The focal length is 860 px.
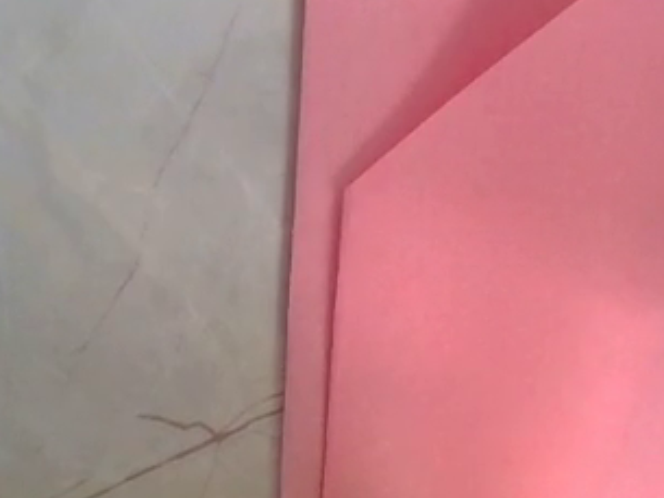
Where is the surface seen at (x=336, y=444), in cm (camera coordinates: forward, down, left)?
(8.6, 2.0, -0.1)

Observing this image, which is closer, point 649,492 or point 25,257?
point 25,257

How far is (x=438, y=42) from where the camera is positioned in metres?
0.092

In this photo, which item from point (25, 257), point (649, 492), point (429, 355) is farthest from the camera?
point (649, 492)

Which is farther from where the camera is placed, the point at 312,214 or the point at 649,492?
the point at 649,492

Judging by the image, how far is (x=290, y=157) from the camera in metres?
0.083

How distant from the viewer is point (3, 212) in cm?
7.0

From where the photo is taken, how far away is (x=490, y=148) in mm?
96

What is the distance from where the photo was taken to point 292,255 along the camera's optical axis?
83mm

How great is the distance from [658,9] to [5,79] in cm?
8.2

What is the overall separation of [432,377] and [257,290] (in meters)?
0.023

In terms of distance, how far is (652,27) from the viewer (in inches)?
4.35

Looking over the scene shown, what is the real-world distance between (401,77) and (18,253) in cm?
4.2

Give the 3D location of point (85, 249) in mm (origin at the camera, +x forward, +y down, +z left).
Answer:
(73, 0, 20)

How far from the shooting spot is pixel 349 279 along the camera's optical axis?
0.086 metres

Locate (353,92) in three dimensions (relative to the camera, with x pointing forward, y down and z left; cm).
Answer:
(8.7, -1.5, -0.2)

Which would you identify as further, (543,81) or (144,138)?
(543,81)

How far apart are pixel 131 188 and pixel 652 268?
0.071 m

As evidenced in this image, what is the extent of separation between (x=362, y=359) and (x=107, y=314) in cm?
2.6

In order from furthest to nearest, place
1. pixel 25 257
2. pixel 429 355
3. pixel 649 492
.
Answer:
1. pixel 649 492
2. pixel 429 355
3. pixel 25 257

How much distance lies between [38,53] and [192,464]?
3.7 cm

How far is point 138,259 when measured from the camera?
2.97 inches

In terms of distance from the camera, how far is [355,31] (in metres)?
0.087
